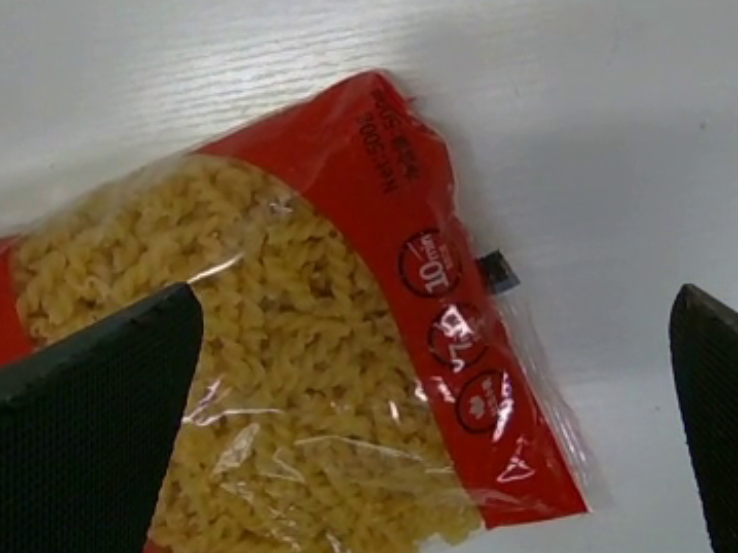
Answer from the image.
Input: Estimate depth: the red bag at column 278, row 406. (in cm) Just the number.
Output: 26.5
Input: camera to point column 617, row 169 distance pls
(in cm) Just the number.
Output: 27.7
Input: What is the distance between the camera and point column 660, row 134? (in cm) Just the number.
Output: 27.2
